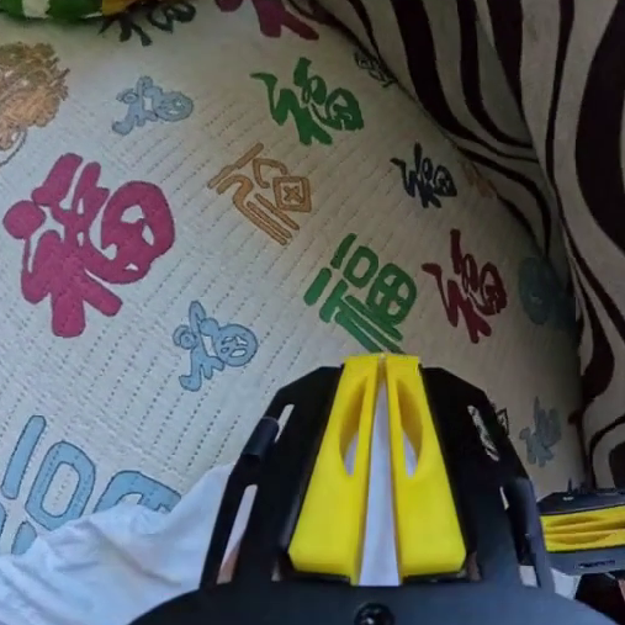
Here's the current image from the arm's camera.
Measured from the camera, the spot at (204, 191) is 10.2 inches away.
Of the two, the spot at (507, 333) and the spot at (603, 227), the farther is the spot at (507, 333).
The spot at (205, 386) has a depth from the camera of 8.9 inches.
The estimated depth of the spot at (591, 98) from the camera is 6.1 inches.
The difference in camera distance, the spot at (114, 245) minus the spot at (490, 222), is -6.7 inches.
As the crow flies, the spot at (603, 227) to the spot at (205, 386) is 12.2 inches.
